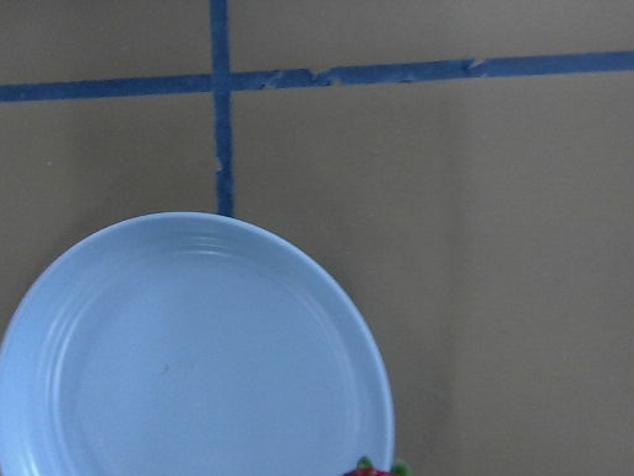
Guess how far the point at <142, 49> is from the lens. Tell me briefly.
About 308 millimetres from the camera.
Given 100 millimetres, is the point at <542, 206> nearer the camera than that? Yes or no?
no
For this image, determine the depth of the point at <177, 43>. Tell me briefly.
Roughly 306 millimetres.
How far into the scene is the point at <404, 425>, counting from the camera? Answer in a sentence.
It's roughly 296 millimetres from the lens.
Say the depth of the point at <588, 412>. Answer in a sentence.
Its depth is about 284 millimetres.
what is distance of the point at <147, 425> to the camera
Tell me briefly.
Looks like 311 millimetres.
